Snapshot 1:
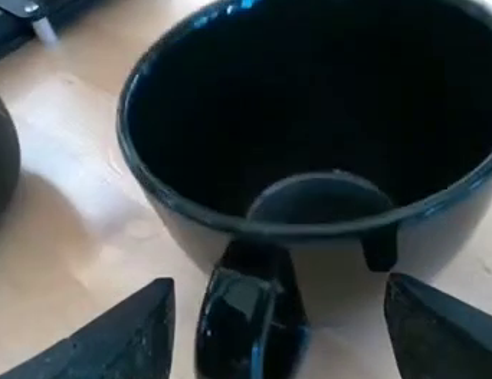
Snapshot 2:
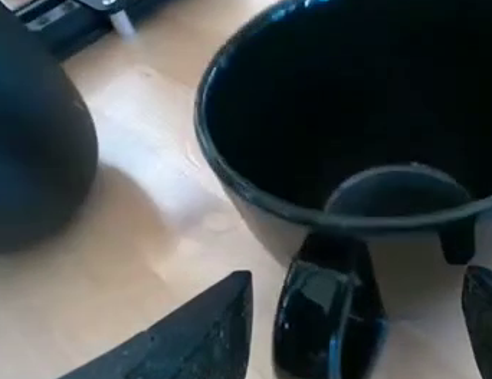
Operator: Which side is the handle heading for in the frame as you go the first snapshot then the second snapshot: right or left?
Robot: right
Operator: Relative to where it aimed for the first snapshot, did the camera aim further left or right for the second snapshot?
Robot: left
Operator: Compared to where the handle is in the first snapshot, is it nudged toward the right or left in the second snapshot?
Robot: right
